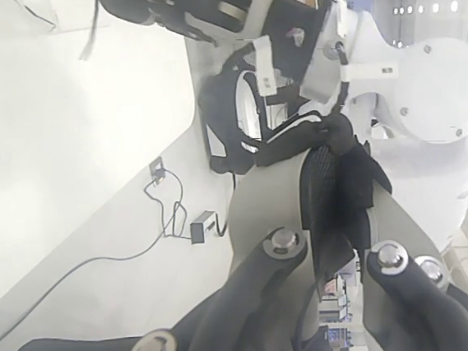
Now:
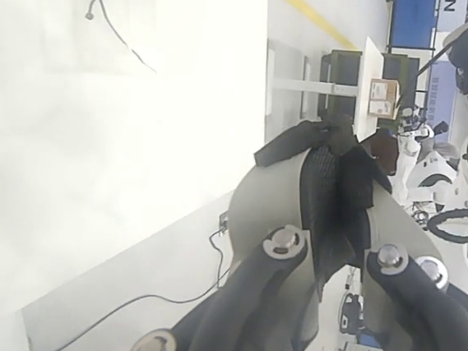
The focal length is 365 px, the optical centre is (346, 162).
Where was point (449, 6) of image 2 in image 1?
out of view
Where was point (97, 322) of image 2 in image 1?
[43, 296]
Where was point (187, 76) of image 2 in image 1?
[91, 24]
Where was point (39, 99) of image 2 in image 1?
out of view
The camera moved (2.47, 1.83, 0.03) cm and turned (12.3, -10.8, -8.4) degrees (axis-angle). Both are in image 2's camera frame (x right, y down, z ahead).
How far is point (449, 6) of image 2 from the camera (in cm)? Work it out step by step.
Same point in image 1: out of view, so can't triangulate
Depth ≈ 594.8 cm
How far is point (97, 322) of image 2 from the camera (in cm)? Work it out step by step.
Same point in image 1: (43, 296)
Lens distortion: small
Corrected for the turn = (43, 296) rotated by (-12.3, 10.8, 8.4) degrees = (105, 327)
Shift in x = 105 − 97 = 8 px, too small to triangulate
Depth ≈ 120.2 cm
